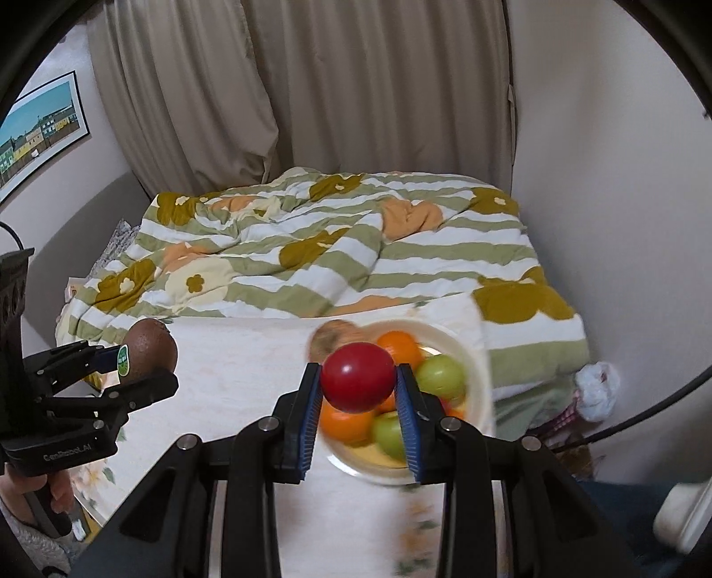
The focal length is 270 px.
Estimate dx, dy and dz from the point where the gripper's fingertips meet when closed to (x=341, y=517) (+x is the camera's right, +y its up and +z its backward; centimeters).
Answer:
(-1.6, -18.3, -8.8)

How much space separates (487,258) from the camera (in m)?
0.692

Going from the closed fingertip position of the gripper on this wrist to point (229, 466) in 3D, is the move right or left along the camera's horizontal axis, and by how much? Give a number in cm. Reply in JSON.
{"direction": "left", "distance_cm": 3.5}

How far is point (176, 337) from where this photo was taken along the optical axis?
41.3 centimetres

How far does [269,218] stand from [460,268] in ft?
2.410

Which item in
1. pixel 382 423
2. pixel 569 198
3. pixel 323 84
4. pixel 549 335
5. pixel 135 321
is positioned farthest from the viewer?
pixel 323 84

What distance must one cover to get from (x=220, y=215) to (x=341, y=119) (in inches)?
28.59

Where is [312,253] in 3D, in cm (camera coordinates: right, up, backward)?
(-12.5, 14.1, -75.8)

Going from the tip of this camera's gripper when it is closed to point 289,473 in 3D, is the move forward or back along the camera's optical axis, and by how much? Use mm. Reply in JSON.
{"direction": "back", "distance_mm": 65}

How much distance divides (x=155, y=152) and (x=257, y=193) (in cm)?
80.5

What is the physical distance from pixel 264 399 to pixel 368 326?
0.537 feet

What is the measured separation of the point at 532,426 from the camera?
21.12 inches

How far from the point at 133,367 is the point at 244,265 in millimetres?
711

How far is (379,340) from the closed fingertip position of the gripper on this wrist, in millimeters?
176

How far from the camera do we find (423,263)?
72.8 cm

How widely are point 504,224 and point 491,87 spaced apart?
0.737 metres

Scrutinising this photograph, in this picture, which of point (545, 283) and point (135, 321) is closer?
point (545, 283)

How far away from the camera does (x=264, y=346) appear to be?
14.94 inches

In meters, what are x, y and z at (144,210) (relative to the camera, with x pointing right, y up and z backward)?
(-1.340, 0.587, -1.260)

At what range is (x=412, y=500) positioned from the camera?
0.221m

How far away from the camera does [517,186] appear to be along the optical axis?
1010mm

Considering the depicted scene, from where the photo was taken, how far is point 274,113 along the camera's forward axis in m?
1.035

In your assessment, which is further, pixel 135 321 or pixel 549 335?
pixel 135 321

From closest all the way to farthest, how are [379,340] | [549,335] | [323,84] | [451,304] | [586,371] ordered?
[379,340] < [451,304] < [549,335] < [586,371] < [323,84]

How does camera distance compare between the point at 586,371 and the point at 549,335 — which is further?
the point at 586,371

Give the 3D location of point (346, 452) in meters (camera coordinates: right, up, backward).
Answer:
(-0.011, -0.154, -0.252)

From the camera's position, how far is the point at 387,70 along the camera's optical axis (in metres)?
0.852
